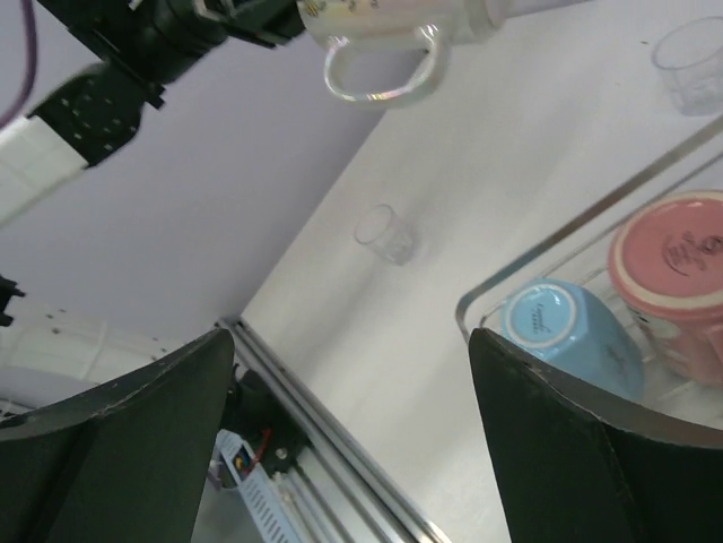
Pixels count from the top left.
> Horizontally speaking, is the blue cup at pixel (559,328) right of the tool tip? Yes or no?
yes
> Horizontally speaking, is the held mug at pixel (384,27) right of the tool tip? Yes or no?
yes
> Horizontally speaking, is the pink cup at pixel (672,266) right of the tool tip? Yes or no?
yes
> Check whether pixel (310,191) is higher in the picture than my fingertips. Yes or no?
Yes.
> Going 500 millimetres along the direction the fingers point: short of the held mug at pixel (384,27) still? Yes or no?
no
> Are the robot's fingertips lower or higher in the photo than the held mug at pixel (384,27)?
The robot's fingertips are lower in the photo.
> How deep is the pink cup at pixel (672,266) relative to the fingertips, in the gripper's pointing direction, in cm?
Still 8.2 centimetres.
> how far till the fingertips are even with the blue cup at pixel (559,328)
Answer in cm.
Still 7.4 centimetres.
